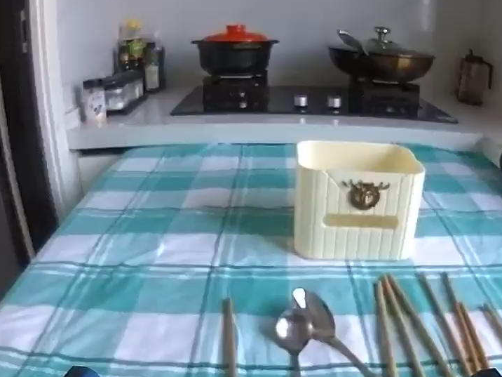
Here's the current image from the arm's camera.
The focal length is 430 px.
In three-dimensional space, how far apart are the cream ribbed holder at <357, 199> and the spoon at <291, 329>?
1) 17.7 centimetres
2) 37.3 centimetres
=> 1
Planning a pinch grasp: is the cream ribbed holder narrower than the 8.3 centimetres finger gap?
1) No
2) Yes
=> 1
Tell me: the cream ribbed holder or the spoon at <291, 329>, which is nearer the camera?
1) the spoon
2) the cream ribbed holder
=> 1
